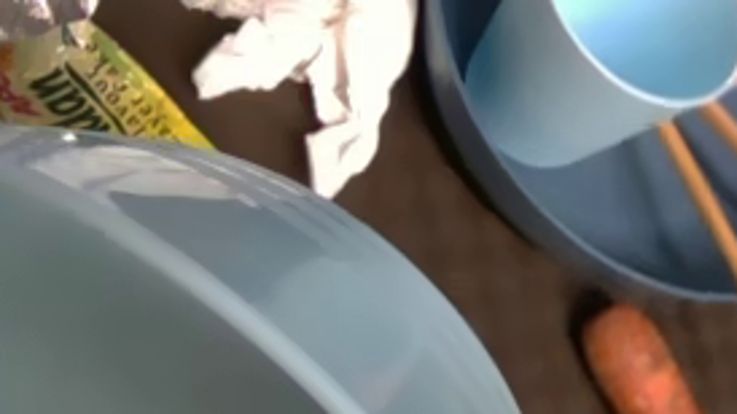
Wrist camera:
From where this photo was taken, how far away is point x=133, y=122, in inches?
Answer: Approximately 11.2 in
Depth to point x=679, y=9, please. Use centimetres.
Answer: Approximately 28.9 cm
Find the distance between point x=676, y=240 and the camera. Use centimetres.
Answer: Approximately 33.9 cm
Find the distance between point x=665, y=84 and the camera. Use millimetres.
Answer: Approximately 285 mm
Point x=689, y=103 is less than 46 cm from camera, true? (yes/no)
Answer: Yes
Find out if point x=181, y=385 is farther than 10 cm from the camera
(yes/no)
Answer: Yes
